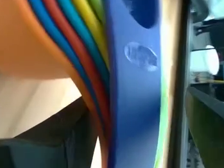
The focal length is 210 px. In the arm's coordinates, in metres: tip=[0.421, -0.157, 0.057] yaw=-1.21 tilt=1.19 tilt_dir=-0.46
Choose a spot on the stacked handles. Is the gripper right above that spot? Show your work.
Stacked handles: at (114, 103)
Going straight down, the gripper lands at: (60, 102)
Offset right in the image ≈ -0.043 m, ignoring height (the point only appears right of the landing spot because of the viewpoint)
Offset up in the image ≈ -0.010 m
Image right, in the arm's axes = (cos(yaw), sin(yaw)) = (cos(-1.21), sin(-1.21)) = (0.353, -0.936)
Image up, in the arm's axes = (-sin(yaw), cos(yaw)) = (0.936, 0.353)
Move = offset right × image right + offset up × image up = -0.043 × (0.353, -0.936) + (-0.010) × (0.936, 0.353) = (-0.025, 0.037) m
Goal = tip + move = (0.421, -0.157) + (-0.025, 0.037) = (0.396, -0.120) m
Length of the move = √((-0.025)² + 0.037²) = 0.045 m
Lined up (within 0.02 m)? 0.045 ≥ 0.02, so no
